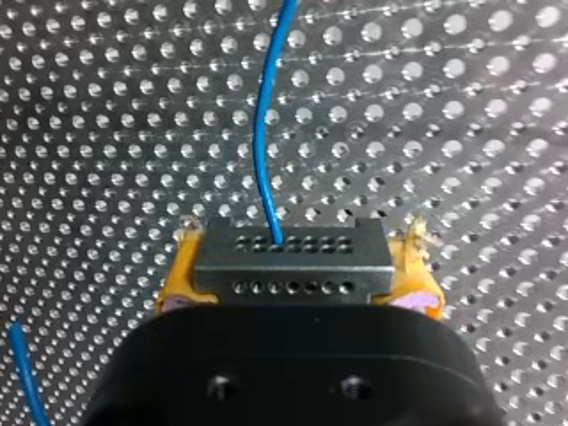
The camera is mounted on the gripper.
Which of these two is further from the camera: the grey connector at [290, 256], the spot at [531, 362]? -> the spot at [531, 362]
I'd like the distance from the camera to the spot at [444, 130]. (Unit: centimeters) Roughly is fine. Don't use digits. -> twenty-seven centimetres
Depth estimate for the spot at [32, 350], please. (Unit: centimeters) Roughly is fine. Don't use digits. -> forty-nine centimetres
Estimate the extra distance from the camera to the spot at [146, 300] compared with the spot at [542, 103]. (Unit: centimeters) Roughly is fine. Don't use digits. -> fifteen centimetres
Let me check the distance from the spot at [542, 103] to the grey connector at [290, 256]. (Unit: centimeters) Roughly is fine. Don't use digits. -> nineteen centimetres
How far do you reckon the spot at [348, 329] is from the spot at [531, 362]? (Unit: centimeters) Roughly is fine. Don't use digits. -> twenty-seven centimetres
